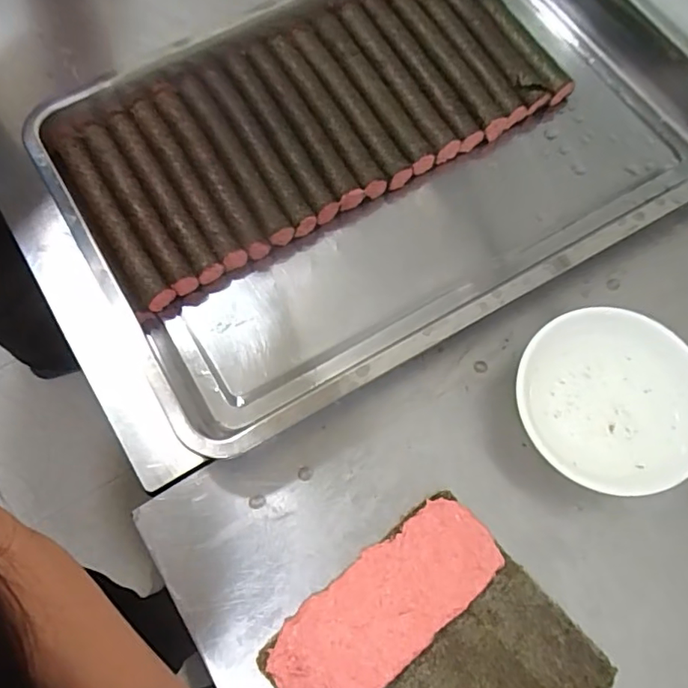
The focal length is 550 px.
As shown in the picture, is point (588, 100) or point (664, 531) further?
point (588, 100)

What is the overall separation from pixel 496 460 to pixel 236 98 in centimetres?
41.5

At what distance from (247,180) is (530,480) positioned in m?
0.36

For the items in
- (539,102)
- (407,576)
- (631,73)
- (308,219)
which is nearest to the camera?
(407,576)

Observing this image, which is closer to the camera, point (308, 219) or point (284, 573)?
point (284, 573)

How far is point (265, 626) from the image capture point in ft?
1.30

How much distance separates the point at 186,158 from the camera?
518 mm

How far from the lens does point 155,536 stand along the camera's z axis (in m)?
0.41

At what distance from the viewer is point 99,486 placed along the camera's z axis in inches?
46.27

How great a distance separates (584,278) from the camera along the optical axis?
51.8 centimetres

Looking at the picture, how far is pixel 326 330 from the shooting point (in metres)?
0.49

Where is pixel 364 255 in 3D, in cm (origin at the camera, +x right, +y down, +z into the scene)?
(1.7, -8.0, 52.2)

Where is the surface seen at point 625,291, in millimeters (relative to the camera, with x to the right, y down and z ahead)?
(249, -44, 516)

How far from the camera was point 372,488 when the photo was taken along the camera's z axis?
0.44 metres

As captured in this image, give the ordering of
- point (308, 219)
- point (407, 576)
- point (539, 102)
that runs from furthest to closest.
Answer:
point (539, 102) → point (308, 219) → point (407, 576)

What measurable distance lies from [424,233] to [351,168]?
0.09m

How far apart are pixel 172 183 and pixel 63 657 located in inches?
15.54

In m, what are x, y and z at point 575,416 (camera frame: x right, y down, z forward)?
(0.185, 0.061, 0.456)

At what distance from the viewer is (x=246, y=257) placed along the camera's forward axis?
503 millimetres

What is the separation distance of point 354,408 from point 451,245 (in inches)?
7.00

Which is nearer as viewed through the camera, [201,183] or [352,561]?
[352,561]

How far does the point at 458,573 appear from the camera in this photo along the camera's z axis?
0.41 meters

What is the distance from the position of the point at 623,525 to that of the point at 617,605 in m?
0.06
